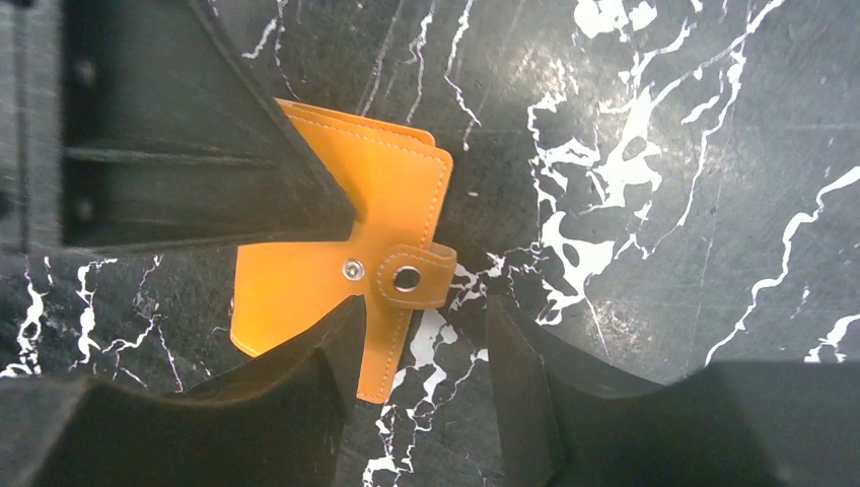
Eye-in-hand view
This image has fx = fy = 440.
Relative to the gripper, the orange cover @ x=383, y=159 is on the left.
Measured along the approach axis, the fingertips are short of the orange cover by 39 millimeters.
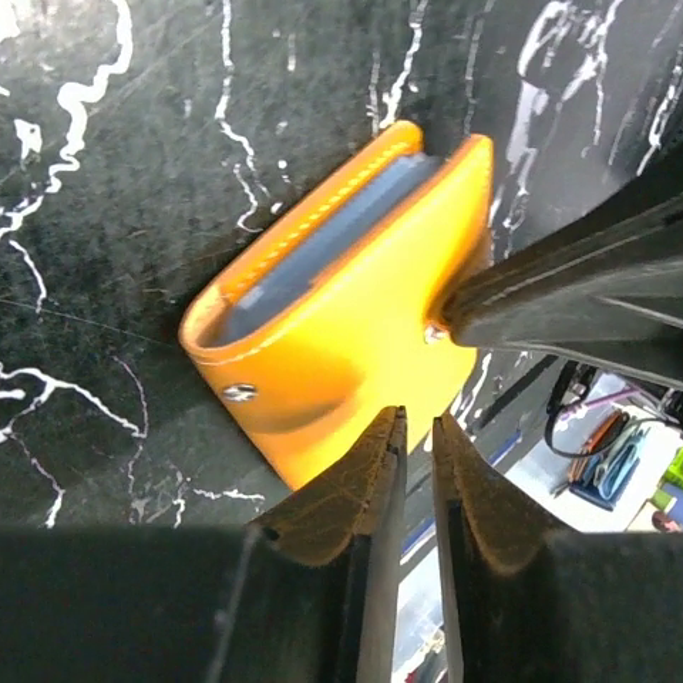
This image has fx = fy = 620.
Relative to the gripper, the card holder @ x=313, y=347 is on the left.
